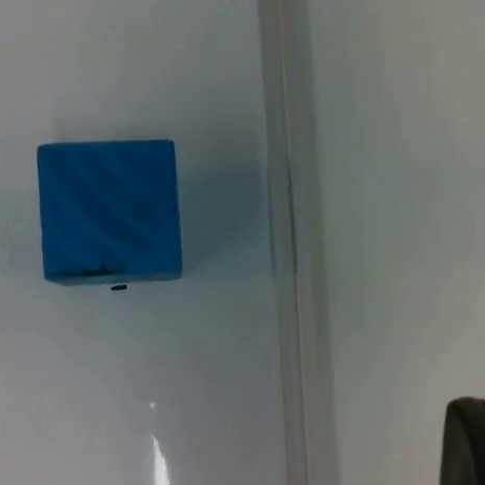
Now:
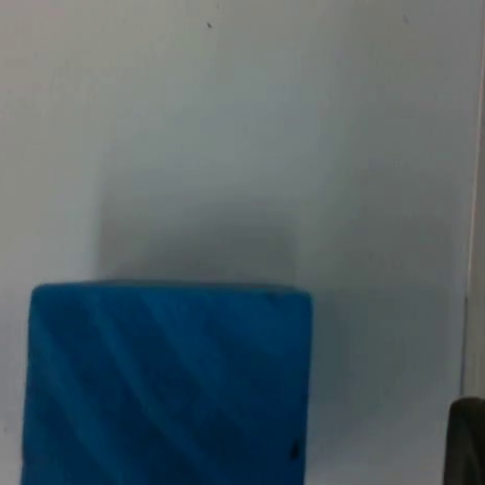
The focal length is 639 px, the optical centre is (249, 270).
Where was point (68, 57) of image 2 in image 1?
[27, 45]
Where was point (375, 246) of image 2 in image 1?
[214, 138]
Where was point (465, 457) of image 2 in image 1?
on the gripper
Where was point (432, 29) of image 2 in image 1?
[231, 19]
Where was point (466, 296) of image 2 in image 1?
[266, 160]
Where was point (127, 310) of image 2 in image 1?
[84, 145]
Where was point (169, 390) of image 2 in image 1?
[109, 180]
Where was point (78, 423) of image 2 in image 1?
[66, 199]
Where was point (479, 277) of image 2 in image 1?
[271, 150]
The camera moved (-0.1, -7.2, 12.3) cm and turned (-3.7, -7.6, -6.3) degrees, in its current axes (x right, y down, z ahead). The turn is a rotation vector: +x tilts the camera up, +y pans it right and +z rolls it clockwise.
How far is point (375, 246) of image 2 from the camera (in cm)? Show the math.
Match in image 1: (214, 138)
Lens distortion: small
Without the rotation = (214, 138) rotated by (3.7, 7.6, 6.3) degrees = (316, 95)
Shift in y = 95 - 246 = -151 px
Pixels from centre = 95 - 270 = -175 px
Depth = (focal length × move down - pixels from centre × move ahead) / shift = (639 × (-7.2) - (-175) × 12.3) / (-151) = (-4600.8 - (-2152.5)) / (-151) = -2448.3 / (-151) = 16.2 cm
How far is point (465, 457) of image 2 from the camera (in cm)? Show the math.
Match in image 1: it moves with the camera, so can't triangulate
Depth by eye ≈ 10.8 cm
